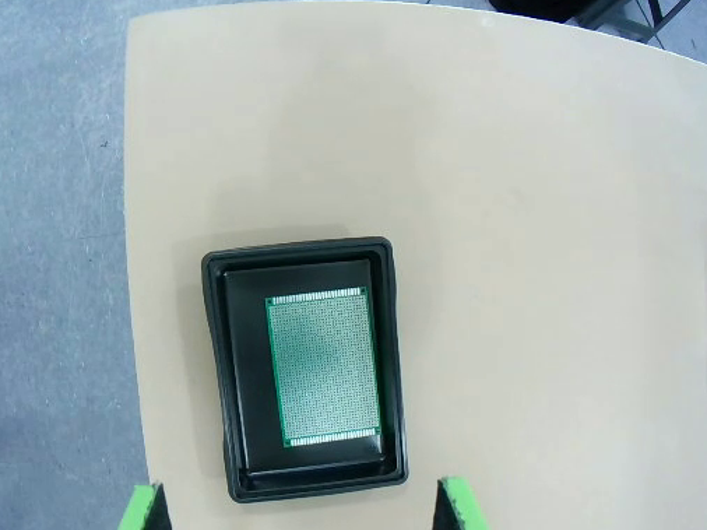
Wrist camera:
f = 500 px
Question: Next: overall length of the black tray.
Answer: Estimated 7.4 inches.

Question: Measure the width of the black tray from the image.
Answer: My estimate is 5.3 inches.

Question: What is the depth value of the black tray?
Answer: Estimated at 15.1 inches.

